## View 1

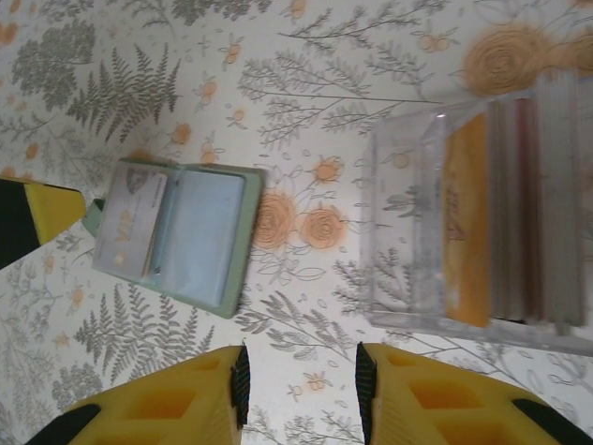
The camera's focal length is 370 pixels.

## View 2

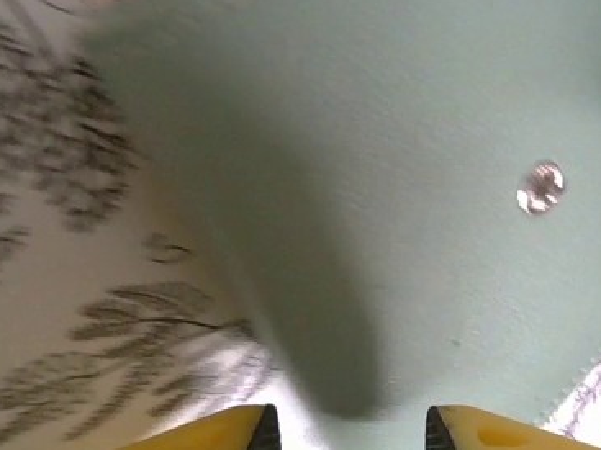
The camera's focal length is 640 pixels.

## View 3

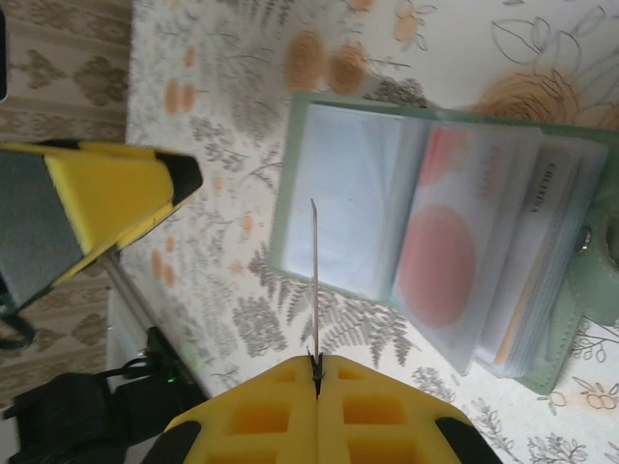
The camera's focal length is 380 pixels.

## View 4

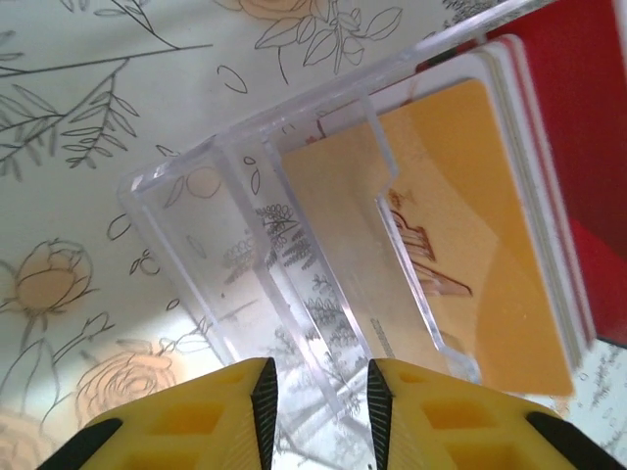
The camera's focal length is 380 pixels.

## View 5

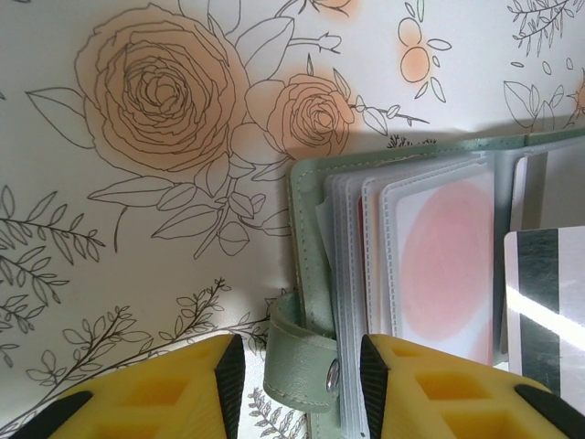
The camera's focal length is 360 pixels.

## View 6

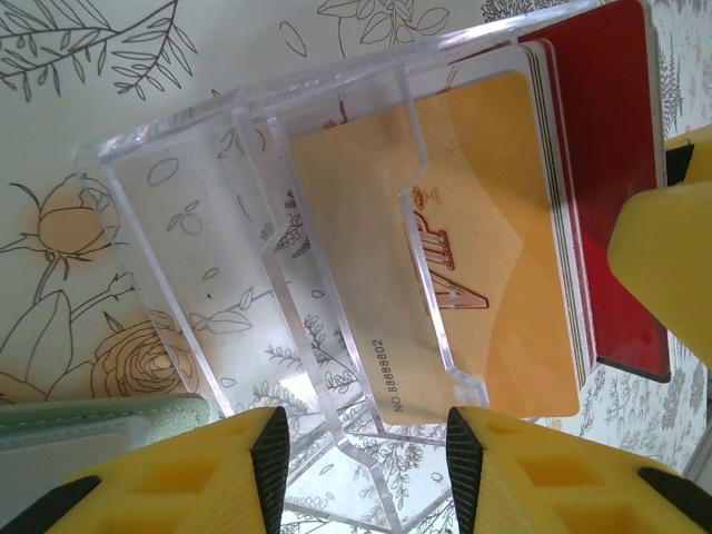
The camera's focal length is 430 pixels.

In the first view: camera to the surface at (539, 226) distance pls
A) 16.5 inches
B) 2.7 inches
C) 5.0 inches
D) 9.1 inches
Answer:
C
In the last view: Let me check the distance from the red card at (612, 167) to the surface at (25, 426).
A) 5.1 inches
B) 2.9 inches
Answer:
A
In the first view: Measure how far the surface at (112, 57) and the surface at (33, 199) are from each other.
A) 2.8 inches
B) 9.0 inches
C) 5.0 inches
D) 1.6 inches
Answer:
B
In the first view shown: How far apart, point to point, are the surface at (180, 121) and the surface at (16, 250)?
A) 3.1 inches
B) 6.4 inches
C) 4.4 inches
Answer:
B
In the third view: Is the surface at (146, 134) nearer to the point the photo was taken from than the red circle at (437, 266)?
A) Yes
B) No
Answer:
B
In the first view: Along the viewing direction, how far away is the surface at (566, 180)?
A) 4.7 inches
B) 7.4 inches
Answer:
A
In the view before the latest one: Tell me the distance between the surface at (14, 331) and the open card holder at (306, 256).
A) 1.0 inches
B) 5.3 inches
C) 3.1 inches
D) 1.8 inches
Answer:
C
